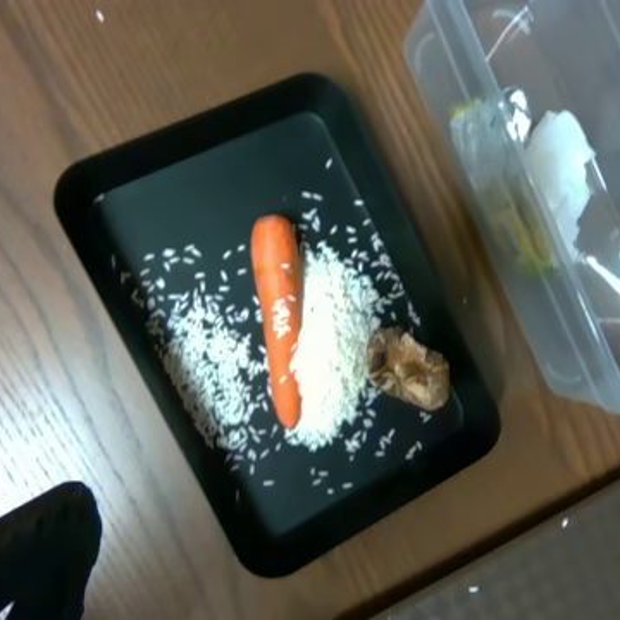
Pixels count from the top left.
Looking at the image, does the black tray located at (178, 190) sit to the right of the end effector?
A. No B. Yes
A. No
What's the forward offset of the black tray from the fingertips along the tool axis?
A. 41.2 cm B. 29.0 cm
B. 29.0 cm
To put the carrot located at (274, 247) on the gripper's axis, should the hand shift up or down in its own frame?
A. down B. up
A. down
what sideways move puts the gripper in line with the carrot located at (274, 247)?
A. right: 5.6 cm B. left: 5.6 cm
B. left: 5.6 cm
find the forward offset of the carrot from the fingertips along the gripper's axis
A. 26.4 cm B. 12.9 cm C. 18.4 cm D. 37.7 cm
A. 26.4 cm
